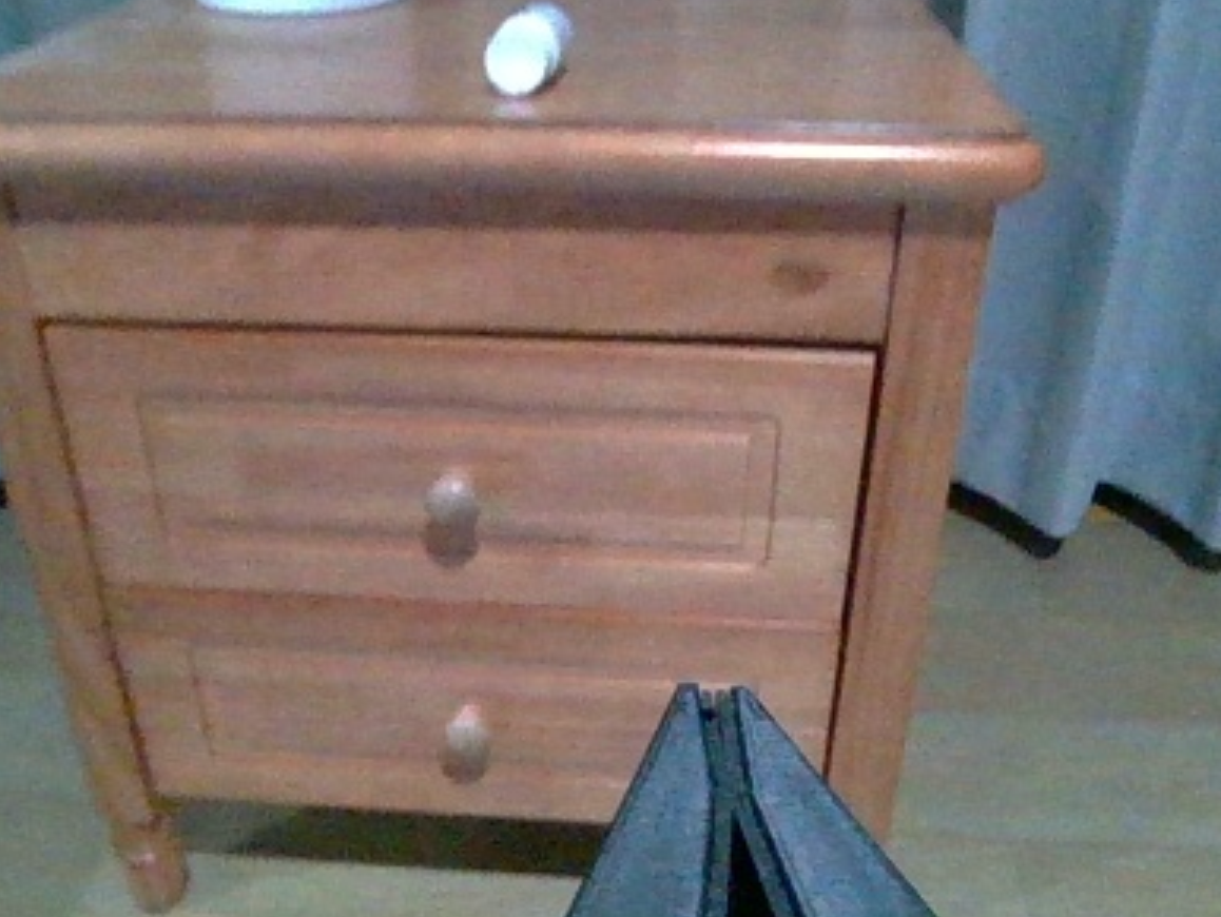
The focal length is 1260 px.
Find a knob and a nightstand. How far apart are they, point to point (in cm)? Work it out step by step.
Knob: at (463, 760), depth ≈ 66.3 cm
Nightstand: at (444, 418), depth ≈ 56.4 cm
Gap across the image ≈ 17.7 cm
Depth gap = 66.3 - 56.4 = 9.9 cm
Straight-line distance = √(gap across the image² + depth gap²) = √(17.7² + 9.9²) = 20.3 cm
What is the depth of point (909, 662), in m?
0.60
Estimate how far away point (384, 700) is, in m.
0.65
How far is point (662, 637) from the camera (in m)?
0.61
